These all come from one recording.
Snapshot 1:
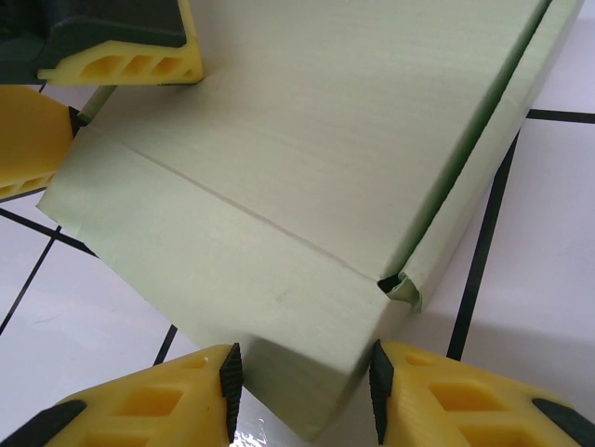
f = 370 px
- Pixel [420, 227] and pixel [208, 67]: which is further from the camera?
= pixel [208, 67]
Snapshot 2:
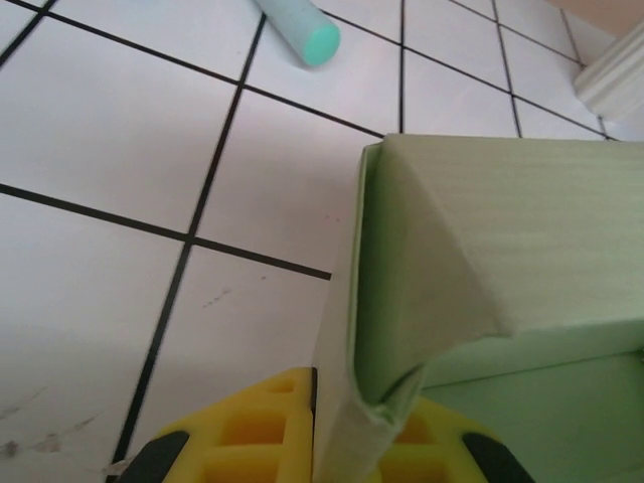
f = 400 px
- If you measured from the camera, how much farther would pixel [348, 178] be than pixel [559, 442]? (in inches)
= 2.9
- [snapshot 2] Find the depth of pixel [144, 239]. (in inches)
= 6.3
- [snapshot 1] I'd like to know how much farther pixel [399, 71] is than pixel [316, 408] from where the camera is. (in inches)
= 0.9
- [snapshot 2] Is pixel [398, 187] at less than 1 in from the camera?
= No
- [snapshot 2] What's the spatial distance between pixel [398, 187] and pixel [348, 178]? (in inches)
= 5.3
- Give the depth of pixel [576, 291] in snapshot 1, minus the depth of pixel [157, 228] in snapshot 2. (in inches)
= -2.4
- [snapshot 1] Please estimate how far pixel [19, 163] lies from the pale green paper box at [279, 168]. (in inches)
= 4.3
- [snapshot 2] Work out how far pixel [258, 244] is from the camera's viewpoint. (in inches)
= 7.0
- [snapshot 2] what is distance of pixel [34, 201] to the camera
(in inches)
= 6.0
